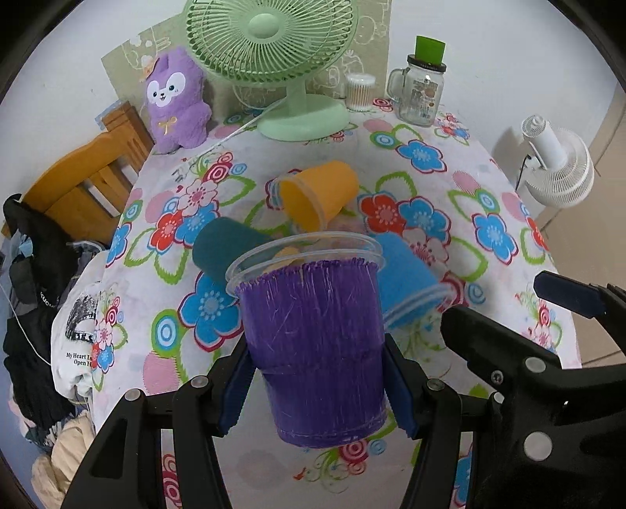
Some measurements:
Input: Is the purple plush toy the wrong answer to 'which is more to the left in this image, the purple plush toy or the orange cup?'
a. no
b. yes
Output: a. no
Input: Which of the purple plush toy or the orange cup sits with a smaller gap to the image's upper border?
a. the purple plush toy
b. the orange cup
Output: a. the purple plush toy
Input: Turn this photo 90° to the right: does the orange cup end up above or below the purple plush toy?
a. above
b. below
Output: b. below
